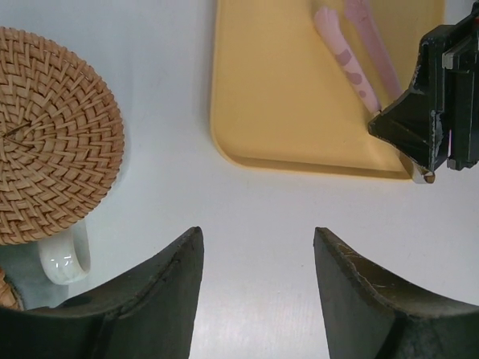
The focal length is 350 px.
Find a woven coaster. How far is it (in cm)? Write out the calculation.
Position in the image: (22, 124)
Edge pixels: (21, 30), (21, 242)
Size in pixels = 242 - 30 = 212 px
True size ≈ 9.8 cm
Depth = focal length · true size / size in pixels = 350 · 9.8 / 212 = 16.2 cm
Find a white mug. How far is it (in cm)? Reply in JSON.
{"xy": [63, 248], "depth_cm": 18.0}
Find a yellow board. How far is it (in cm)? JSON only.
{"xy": [289, 116], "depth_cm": 29.9}
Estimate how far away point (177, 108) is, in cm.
26.9
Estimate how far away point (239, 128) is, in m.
0.28
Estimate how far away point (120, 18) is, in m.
0.25
